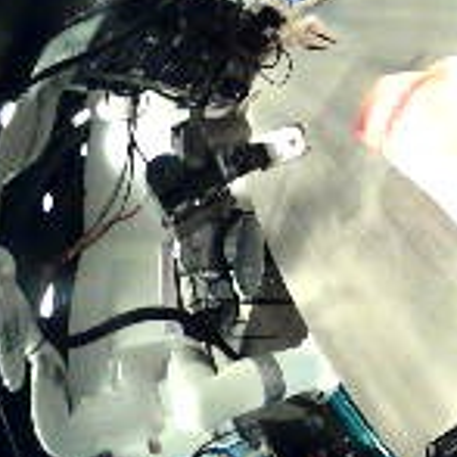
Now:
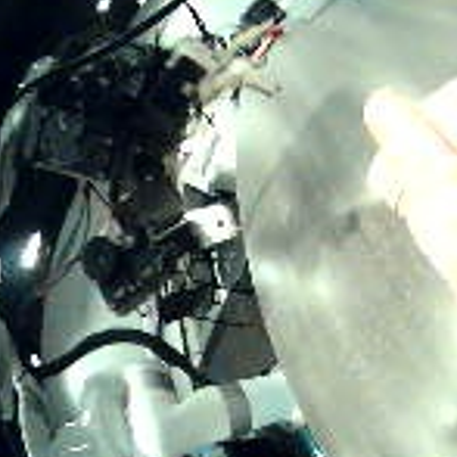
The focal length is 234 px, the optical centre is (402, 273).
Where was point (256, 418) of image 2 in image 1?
[289, 385]
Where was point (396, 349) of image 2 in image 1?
[402, 269]
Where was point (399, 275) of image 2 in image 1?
[395, 208]
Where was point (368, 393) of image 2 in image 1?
[385, 318]
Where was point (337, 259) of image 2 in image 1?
[345, 214]
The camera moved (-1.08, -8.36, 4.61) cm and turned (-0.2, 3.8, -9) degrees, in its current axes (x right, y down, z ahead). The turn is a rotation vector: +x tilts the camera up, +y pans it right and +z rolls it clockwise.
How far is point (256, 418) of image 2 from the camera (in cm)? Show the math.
Match in image 1: (289, 385)
Lens distortion: too large to triangulate
Estimated depth ≈ 32.5 cm
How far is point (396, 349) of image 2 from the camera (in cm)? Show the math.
Match in image 1: (402, 269)
Lens distortion: small
With the camera's turn undone = (402, 269) rotated by (0.2, -3.8, 9) degrees = (387, 267)
Disparity in y = 267 − 349 = -82 px
Pixels from centre = 267 − 273 = -6 px
Depth = (focal length × move down − pixels from centre × move ahead) / disparity = (234 × (-8.36) − (-6) × 4.61) / (-82) = (-1956.24 − (-27.66)) / (-82) = -1928.58 / (-82) = 23.5 cm
